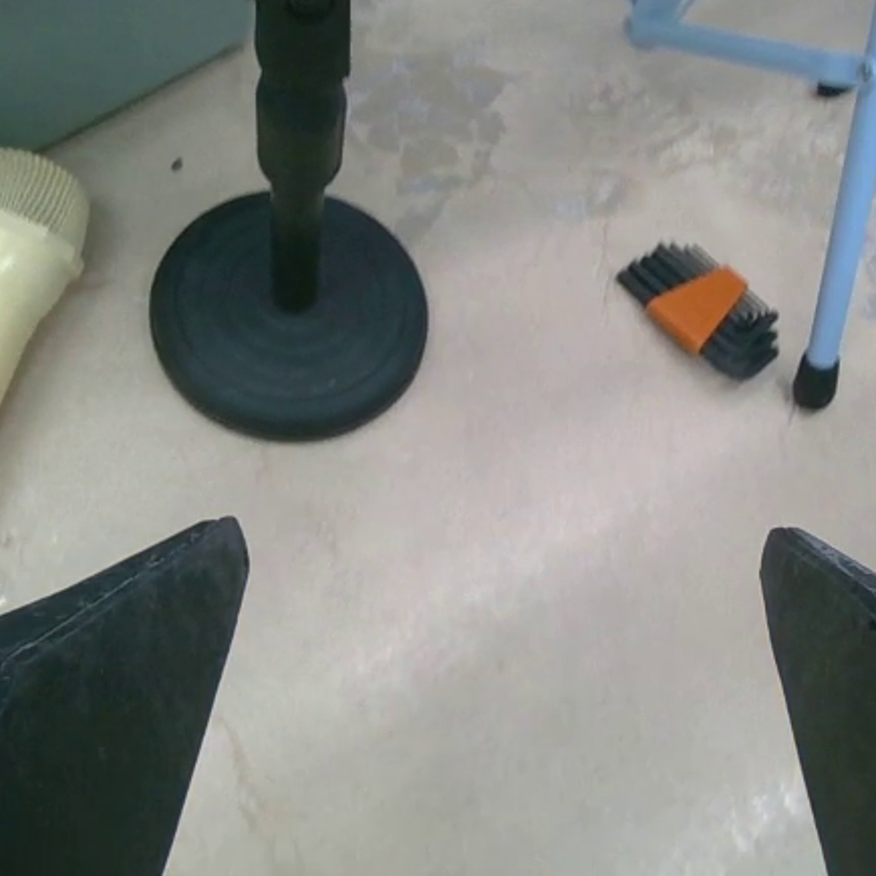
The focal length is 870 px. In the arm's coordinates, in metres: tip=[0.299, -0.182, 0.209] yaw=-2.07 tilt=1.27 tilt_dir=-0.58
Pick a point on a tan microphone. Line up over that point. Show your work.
Tan microphone: pixel (3, 260)
Going straight down, the gripper lands at: (392, 670)
Offset right in the image ≈ -0.147 m
Offset up in the image ≈ 0.125 m
Image right, in the arm's axes = (cos(yaw), sin(yaw)) = (cos(-2.07), sin(-2.07)) = (-0.479, -0.878)
Image up, in the arm's axes = (-sin(yaw), cos(yaw)) = (0.878, -0.479)
Move = offset right × image right + offset up × image up = -0.147 × (-0.479, -0.878) + 0.125 × (0.878, -0.479) = (0.180, 0.069) m
Target = tip + move = (0.299, -0.182) + (0.180, 0.069) = (0.479, -0.113) m
Length of the move = √(0.180² + 0.069²) = 0.193 m
Already lined up (within 0.02 m)? 0.193 ≥ 0.02, so no
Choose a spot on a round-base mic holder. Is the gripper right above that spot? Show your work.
Round-base mic holder: pixel (286, 373)
Going straight down, the gripper lands at: (392, 670)
Offset right in the image ≈ -0.050 m
Offset up in the image ≈ 0.106 m
Image right, in the arm's axes = (cos(yaw), sin(yaw)) = (cos(-2.07), sin(-2.07)) = (-0.479, -0.878)
Image up, in the arm's axes = (-sin(yaw), cos(yaw)) = (0.878, -0.479)
Move = offset right × image right + offset up × image up = -0.050 × (-0.479, -0.878) + 0.106 × (0.878, -0.479) = (0.117, -0.007) m
Target = tip + move = (0.299, -0.182) + (0.117, -0.007) = (0.416, -0.189) m
Length of the move = √(0.117² + (-0.007)²) = 0.117 m
Lined up (within 0.02 m)? 0.117 ≥ 0.02, so no
